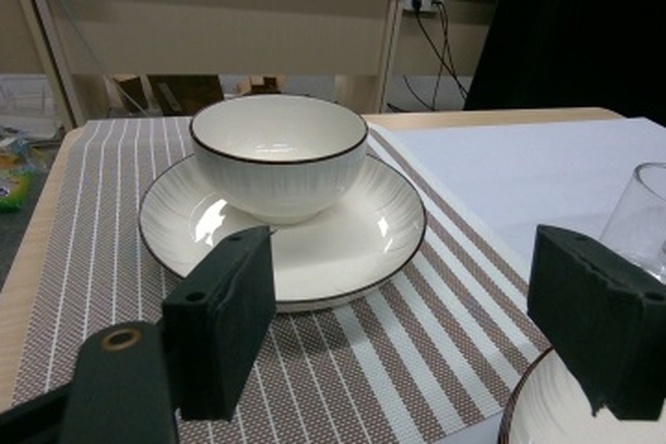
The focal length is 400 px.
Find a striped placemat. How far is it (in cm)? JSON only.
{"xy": [387, 369], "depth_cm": 21.1}
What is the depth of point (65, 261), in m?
0.246
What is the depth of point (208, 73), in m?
1.519
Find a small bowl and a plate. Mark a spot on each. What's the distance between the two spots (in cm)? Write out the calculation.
Small bowl: pixel (278, 143), depth ~ 31.1 cm
Plate: pixel (341, 252), depth ~ 27.0 cm
Difference in the image plane ~ 9.6 cm
Depth difference = 31.1 - 27.0 = 4.1 cm
Straight-line distance = sqrt(difference in the image plane**2 + depth difference**2) = sqrt(9.6**2 + 4.1**2) = 10.4 cm
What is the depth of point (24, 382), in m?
0.184
